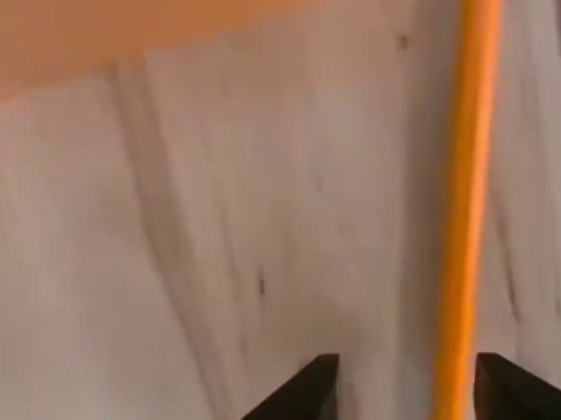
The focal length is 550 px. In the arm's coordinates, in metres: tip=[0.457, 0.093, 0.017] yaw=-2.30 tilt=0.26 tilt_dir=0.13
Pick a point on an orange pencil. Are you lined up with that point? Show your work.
Orange pencil: pixel (482, 9)
Where the gripper would land: (426, 344)
Gap right in the image ≈ 0.010 m
Gap up in the image ≈ 0.071 m
Image right, in the arm's axes = (cos(yaw), sin(yaw)) = (cos(-2.30), sin(-2.30)) = (-0.666, -0.746)
Image up, in the arm's axes = (-sin(yaw), cos(yaw)) = (0.746, -0.666)
Move = gap right * image right + gap up * image up = 0.010 * (-0.666, -0.746) + 0.071 * (0.746, -0.666) = (0.046, -0.055) m
New position = tip + move = (0.457, 0.093) + (0.046, -0.055) = (0.503, 0.038) m
Distance to move = sqrt(0.046^2 + (-0.055)^2) = 0.072 m
Lined up (within 0.02 m)? 0.072 >= 0.02, so no
